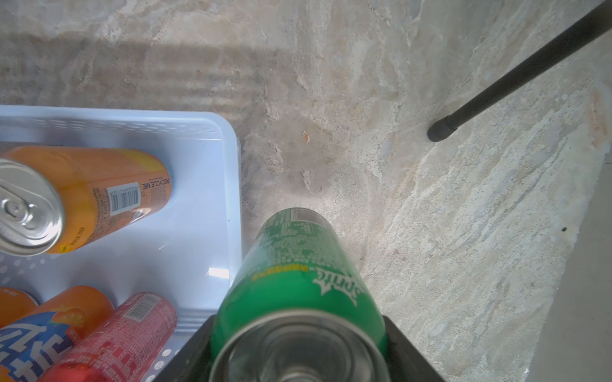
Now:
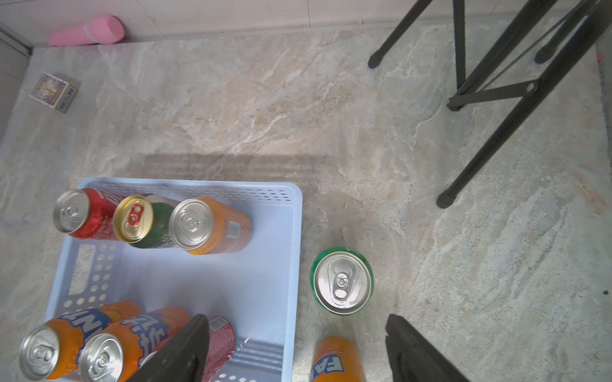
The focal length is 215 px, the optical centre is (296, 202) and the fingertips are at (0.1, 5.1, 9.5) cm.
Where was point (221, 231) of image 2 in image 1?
[93, 212]
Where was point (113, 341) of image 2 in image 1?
out of view
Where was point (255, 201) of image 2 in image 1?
[166, 134]
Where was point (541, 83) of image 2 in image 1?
out of view
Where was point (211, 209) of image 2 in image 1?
[49, 181]
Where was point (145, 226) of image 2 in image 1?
out of view
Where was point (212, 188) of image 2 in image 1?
[72, 120]
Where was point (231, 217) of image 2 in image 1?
[111, 181]
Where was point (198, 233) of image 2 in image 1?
[38, 224]
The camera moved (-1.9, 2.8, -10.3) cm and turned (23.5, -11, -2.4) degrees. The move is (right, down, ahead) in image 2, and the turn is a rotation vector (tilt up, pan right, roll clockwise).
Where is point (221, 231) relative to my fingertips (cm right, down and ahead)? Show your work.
Same point in image 1: (93, 212)
Lens distortion: small
With the camera's turn undone = (93, 212) rotated by (-23.5, 11, 2.4) degrees = (144, 291)
Disparity in x = 144 - 221 = -77 px
Pixels from centre = 144 - 296 = -152 px
Depth = (focal length × move right - pixels from centre × move ahead) / disparity = (215 × (-1.9) - (-152) × (-10.3)) / (-77) = (-408.5 - 1565.6) / (-77) = -1974.1 / (-77) = 25.6 cm
Right of the camera ≈ -8.9 cm
Down from the camera ≈ 3.2 cm
From the fingertips = (right, down, depth) - fingertips = (-8.9, 3.2, 25.6) - (0.1, 5.1, 9.5) = (-9.0, -1.9, 16.1) cm
Would the fingertips close on that exact spot? no
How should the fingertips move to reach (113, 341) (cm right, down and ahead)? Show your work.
Same point in image 1: out of view, so can't triangulate
Depth ≈ 24.1 cm
Right of the camera ≈ -20.6 cm
Down from the camera ≈ 14.6 cm
From the fingertips = (right, down, depth) - fingertips = (-20.6, 14.6, 24.1) - (0.1, 5.1, 9.5) = (-20.7, 9.5, 14.6) cm
Would the fingertips close on that exact spot? no
